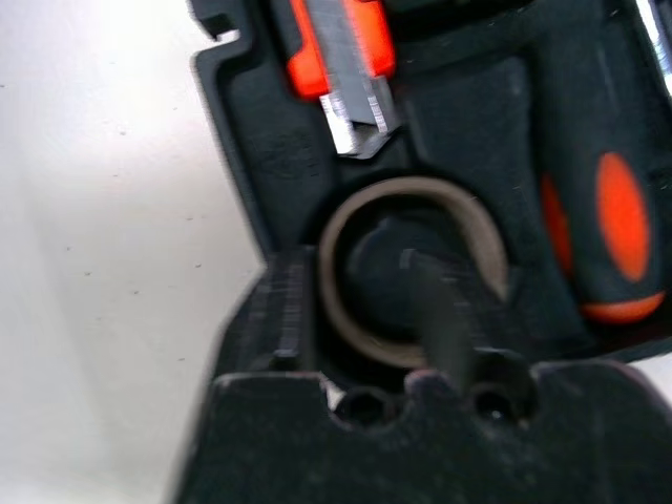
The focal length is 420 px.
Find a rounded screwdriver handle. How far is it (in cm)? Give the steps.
Location: (618, 236)
Edge pixels: (555, 39), (626, 322)
Size in pixels = √((626 − 555)² + (322 − 39)²) = 292 px
Actual size ≈ 7.5 cm
Distance from the camera = focal length × actual size ÷ size in pixels = 420 × 7.5 ÷ 292 = 10.8 cm
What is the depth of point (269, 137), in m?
0.11
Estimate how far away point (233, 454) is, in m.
0.05
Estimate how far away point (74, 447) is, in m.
0.13
